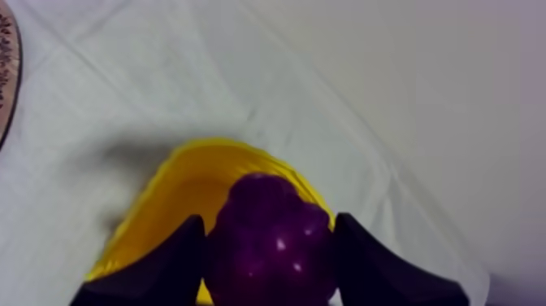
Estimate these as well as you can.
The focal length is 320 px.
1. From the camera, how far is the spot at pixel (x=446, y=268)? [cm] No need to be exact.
about 50 cm
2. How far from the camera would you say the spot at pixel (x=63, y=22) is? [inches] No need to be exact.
about 11 in
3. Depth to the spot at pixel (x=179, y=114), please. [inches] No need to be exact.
about 13 in
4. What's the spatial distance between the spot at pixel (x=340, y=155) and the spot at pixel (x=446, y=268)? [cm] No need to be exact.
about 32 cm
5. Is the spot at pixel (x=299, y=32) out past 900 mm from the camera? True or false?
false
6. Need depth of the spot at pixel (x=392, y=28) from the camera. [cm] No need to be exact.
about 33 cm
